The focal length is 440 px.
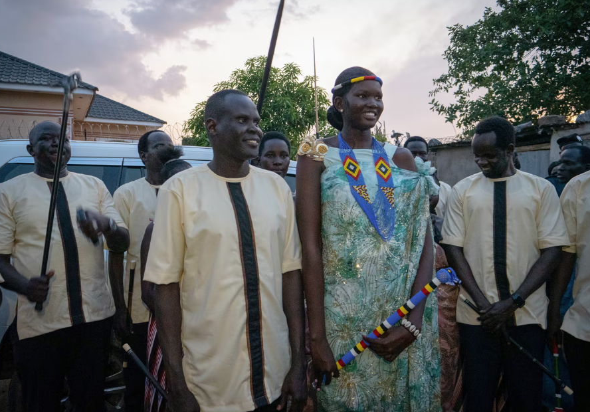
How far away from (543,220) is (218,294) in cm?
206

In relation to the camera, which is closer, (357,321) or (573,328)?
(357,321)

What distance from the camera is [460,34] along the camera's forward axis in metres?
14.1

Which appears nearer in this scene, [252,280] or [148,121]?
[252,280]

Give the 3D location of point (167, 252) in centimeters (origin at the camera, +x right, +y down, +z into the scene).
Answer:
(-53, 19, 183)

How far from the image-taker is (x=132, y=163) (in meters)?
4.06

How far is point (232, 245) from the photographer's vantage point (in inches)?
73.9

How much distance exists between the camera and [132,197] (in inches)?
136

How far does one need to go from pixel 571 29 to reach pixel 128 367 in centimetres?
1374

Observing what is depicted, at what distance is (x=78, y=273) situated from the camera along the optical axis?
281cm

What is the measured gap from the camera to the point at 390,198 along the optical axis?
2.15m

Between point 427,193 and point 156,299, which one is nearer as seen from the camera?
point 156,299

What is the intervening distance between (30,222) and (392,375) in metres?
2.30

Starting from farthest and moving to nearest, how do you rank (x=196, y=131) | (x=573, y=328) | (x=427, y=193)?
(x=196, y=131) → (x=573, y=328) → (x=427, y=193)

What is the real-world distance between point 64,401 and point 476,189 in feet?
11.8

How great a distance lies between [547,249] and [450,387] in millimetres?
1146

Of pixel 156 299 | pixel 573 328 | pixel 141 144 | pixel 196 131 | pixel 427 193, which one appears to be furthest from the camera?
pixel 196 131

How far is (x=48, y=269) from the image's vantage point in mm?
2746

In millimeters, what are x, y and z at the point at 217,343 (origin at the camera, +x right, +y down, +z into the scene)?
(-325, 575, 1841)

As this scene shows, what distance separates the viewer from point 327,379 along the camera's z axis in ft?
6.66

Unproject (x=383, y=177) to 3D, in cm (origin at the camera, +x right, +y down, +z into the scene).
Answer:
(44, -14, 218)

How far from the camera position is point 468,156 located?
1428 cm

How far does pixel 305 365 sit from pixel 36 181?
2.10m
